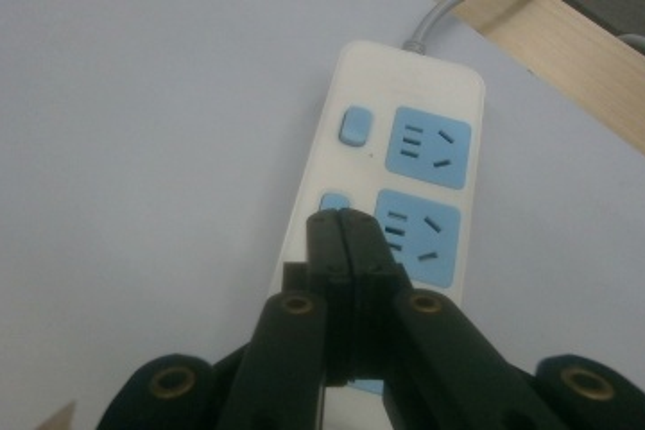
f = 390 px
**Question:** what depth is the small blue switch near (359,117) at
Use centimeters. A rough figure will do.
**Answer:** 17 cm from the camera.

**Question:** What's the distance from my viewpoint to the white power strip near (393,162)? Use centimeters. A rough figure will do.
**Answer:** The camera is 17 cm from the white power strip near (393,162).

